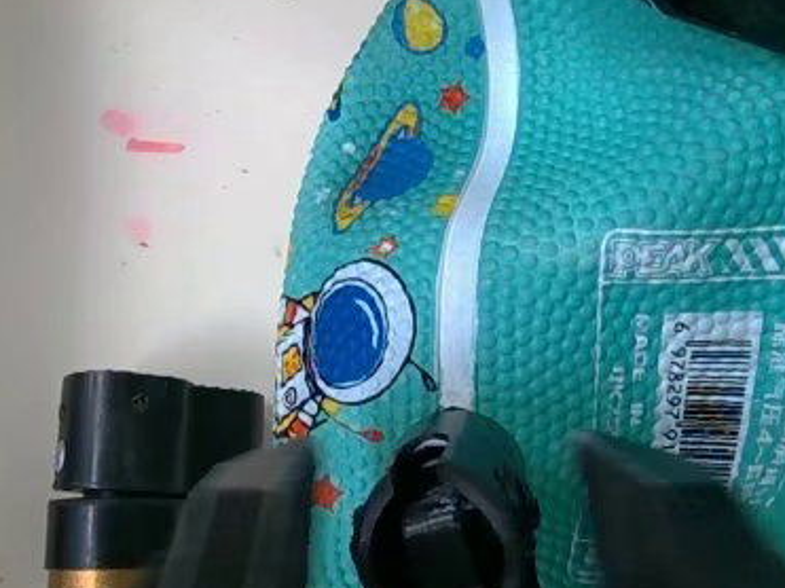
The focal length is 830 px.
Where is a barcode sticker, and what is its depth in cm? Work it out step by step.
Pixel: (709, 350)
Endpoints: (658, 385), (752, 399)
Size in the image = √((752 - 658)² + (399 - 385)²) = 95 px
Physical size ≈ 1.3 cm
Depth = focal length × physical size / size in the image = 830 × 1.3 / 95 = 11.4 cm
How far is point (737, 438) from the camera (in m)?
0.113
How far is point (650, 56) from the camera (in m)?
0.121
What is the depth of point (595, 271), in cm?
11.7
